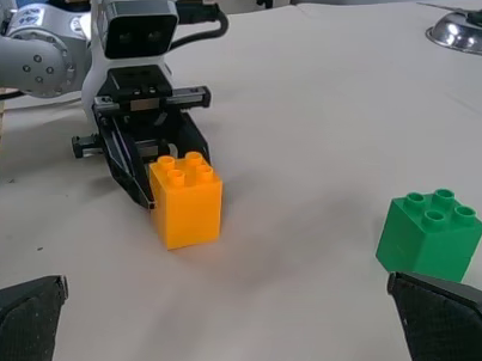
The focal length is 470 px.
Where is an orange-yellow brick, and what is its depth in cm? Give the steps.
Location: (187, 187)
Opposite edges: (184, 158), (189, 244)
Size in pixels = sqrt((189 - 184)^2 + (244 - 158)^2) = 86 px
Real size ≈ 4.9 cm
Depth = focal length * real size / size in pixels = 470 * 4.9 / 86 = 26.8 cm
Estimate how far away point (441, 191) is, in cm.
24.3
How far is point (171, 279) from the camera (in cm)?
25.7
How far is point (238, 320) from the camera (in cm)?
23.1
